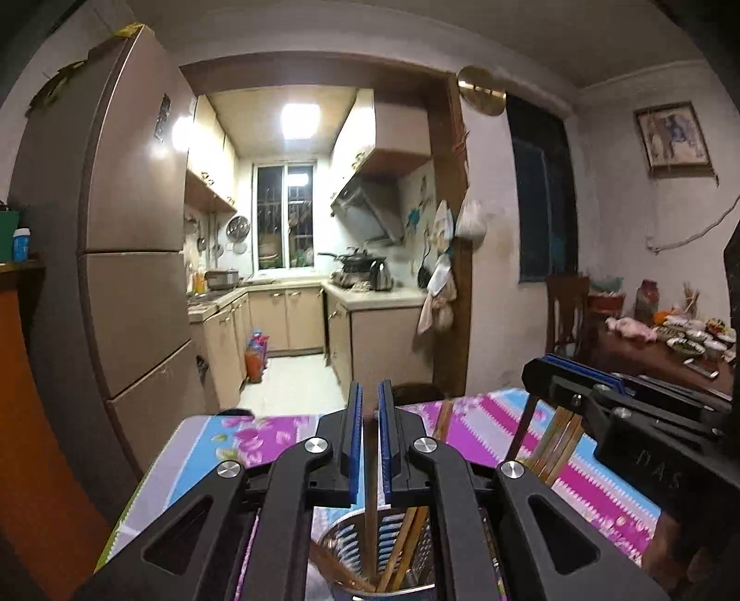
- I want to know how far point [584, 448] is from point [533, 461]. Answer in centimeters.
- Estimated: 34.5 centimeters.
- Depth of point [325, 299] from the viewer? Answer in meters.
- About 2.709 meters from the camera.
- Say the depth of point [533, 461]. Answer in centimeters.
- Maybe 16.2 centimeters.
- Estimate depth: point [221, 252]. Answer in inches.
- Depth: 113.9 inches.
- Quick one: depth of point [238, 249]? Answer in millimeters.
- I'd estimate 2967 millimeters.
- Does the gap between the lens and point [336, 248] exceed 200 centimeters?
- Yes
